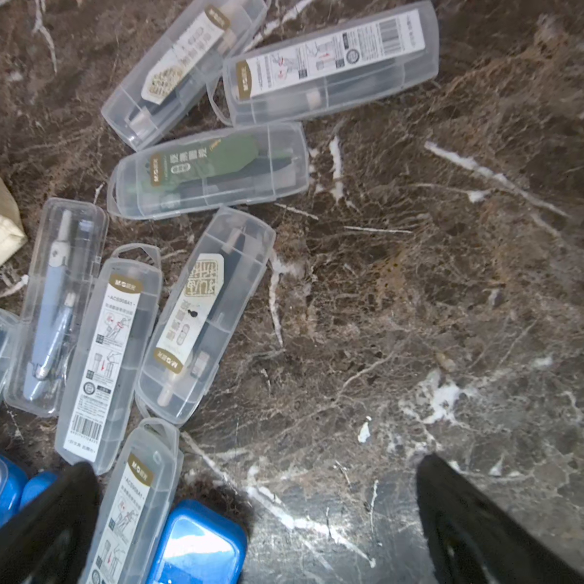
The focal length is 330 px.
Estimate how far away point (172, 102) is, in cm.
21.9
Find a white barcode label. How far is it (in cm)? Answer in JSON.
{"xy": [339, 51], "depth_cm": 19.4}
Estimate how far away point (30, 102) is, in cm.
26.1
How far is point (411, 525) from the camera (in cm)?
18.4
